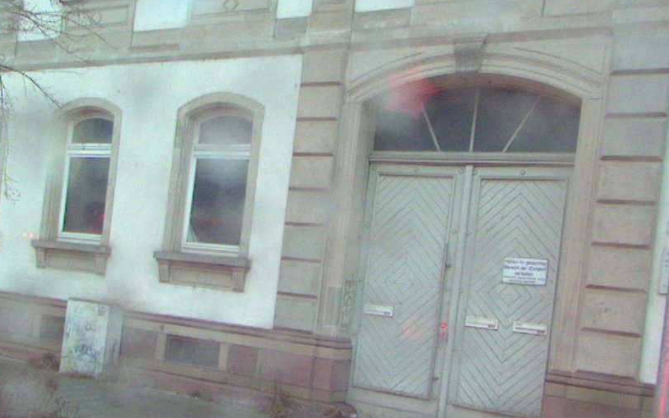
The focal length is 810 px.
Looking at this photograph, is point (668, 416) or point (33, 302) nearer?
point (668, 416)

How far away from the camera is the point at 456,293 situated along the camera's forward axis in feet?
31.8

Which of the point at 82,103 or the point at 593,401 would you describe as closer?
the point at 593,401

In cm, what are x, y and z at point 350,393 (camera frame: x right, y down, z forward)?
(20, 224, 1008)

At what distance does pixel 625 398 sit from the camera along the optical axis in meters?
8.30

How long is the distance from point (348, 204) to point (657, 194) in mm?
3386

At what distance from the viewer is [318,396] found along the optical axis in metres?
9.74

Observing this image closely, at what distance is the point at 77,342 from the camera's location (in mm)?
11003

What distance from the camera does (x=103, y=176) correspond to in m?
11.6

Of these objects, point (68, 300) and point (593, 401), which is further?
point (68, 300)

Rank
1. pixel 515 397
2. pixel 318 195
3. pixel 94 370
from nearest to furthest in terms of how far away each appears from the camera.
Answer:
pixel 515 397
pixel 318 195
pixel 94 370

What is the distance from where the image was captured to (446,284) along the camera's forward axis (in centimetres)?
982

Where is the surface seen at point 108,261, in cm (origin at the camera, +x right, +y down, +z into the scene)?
(-328, 72, 1149)

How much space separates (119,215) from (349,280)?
3682mm

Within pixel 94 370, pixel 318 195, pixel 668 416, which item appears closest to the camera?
pixel 668 416

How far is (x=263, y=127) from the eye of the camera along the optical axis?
10.6 m

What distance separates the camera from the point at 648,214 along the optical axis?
8.51m

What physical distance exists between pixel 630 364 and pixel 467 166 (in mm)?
2870

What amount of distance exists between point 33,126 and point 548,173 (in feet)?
25.5

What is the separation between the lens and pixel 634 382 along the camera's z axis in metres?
8.30

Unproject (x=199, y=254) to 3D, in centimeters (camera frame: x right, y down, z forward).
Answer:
(-188, 60, 1104)

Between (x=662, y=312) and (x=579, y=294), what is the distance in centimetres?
80

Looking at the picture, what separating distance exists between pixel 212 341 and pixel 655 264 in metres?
5.31
